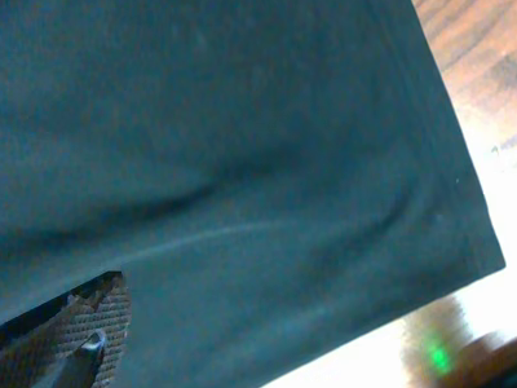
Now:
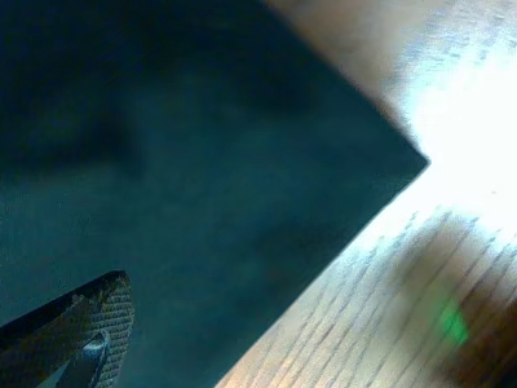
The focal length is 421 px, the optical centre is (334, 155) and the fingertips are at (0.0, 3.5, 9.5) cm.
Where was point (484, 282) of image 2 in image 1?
[466, 340]
